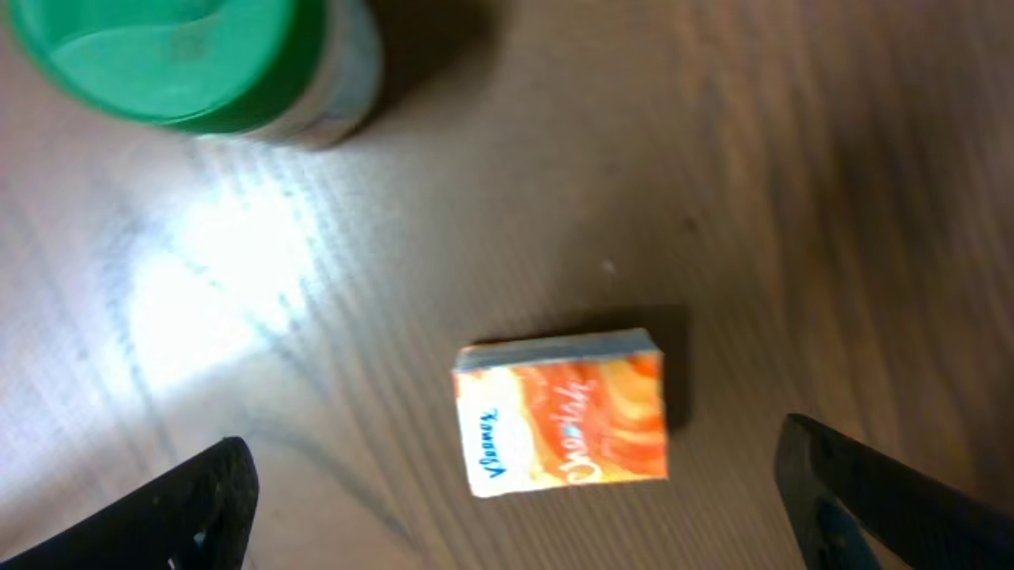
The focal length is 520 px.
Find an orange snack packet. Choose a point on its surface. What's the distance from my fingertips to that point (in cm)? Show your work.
Where the fingertips would meet: pixel (501, 471), depth ≈ 9.5 cm
Orange snack packet: pixel (561, 418), depth ≈ 18.0 cm
Ahead = object depth − fingertip depth = 18.0 − 9.5 = 8.5 cm
Right of the fingertips ≈ 2.1 cm
Down from the fingertips ≈ 1.3 cm
Total distance = √(ahead² + right² + down²) = √(8.5² + 2.1² + 1.3²) = 8.9 cm
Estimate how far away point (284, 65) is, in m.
0.12
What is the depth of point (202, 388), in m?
0.22
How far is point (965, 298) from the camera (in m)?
0.20
